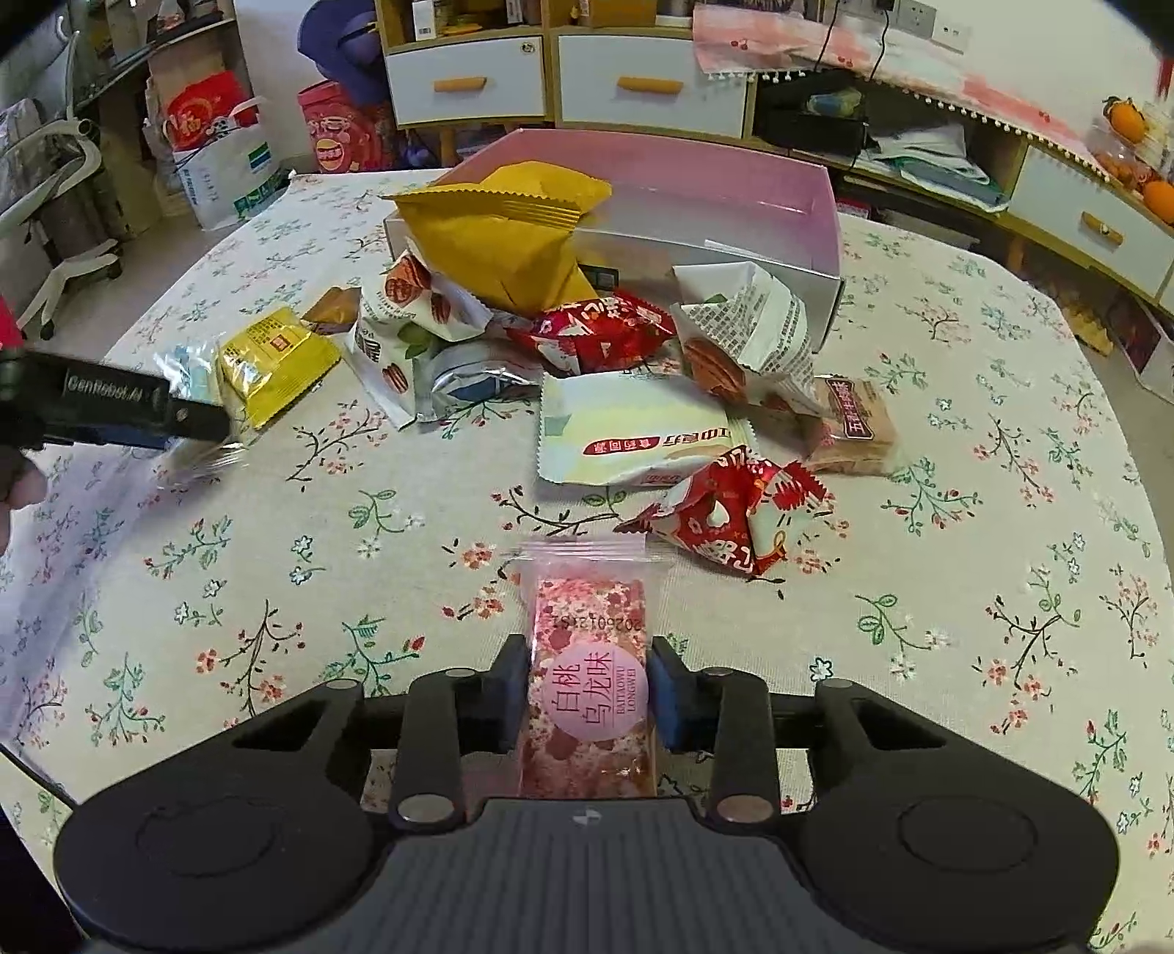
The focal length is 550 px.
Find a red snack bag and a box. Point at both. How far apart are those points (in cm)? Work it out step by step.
Red snack bag: pixel (739, 508), depth ≈ 16.5 cm
Box: pixel (687, 203), depth ≈ 36.0 cm
Offset across the image ≈ 23.7 cm
Depth offset = 36.0 − 16.5 = 19.5 cm
Distance = √(offset across the image² + depth offset²) = √(23.7² + 19.5²) = 30.7 cm
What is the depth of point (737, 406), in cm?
22.8
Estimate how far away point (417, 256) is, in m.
0.23
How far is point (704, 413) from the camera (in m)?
0.21
